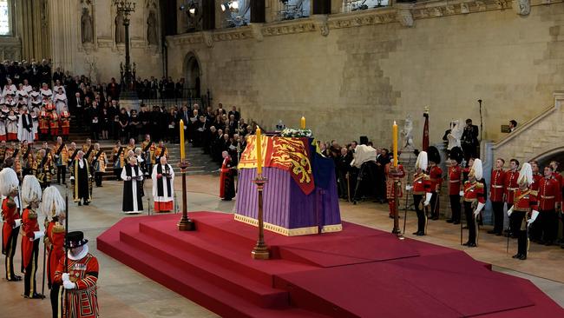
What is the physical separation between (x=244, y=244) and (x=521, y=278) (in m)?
4.09

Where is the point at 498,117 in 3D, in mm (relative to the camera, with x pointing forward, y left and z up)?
(18359, -5180, 986)

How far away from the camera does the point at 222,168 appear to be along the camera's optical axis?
19.9m

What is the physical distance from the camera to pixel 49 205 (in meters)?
10.5

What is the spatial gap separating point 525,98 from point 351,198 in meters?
5.18

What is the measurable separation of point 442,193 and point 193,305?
845cm

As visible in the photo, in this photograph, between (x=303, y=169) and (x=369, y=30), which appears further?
(x=369, y=30)

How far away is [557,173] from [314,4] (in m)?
12.0

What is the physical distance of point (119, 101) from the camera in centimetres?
2888

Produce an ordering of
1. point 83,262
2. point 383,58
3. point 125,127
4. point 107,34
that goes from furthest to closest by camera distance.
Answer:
point 107,34
point 125,127
point 383,58
point 83,262

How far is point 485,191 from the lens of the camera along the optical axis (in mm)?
15492

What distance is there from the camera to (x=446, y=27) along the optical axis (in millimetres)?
19797

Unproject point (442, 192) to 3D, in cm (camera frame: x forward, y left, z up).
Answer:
(1758, -369, -77)

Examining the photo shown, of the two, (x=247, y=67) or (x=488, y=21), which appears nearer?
(x=488, y=21)

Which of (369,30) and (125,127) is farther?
(125,127)

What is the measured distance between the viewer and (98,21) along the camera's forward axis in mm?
32125

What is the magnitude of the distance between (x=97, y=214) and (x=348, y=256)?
30.1 feet

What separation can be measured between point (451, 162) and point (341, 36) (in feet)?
27.6

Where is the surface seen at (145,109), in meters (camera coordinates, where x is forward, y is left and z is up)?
(27.11, 4.83, 1.73)

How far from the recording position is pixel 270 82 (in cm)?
2712

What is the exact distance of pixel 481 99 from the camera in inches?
740

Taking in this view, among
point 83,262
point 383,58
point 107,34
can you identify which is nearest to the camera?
point 83,262

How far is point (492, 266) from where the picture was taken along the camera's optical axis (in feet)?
41.7
